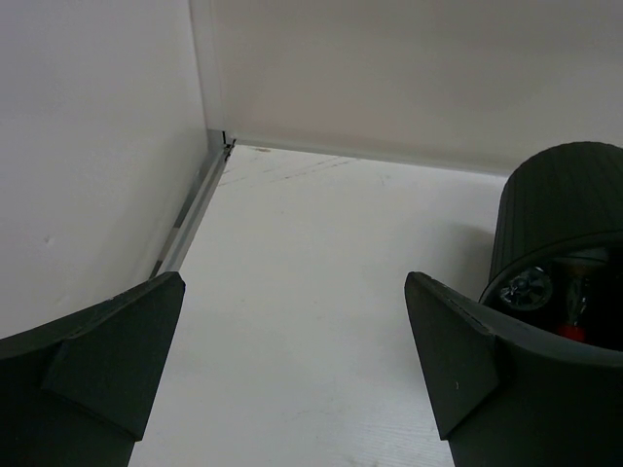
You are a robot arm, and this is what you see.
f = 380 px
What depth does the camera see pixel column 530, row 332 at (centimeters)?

8.7 centimeters

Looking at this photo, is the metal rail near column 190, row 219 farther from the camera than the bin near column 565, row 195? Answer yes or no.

yes

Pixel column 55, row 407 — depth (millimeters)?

73 millimeters

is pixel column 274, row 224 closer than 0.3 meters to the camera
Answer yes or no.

no

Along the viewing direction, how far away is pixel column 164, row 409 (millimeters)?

417 millimeters

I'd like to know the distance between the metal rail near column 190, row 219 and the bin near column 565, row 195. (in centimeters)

53.8 centimeters

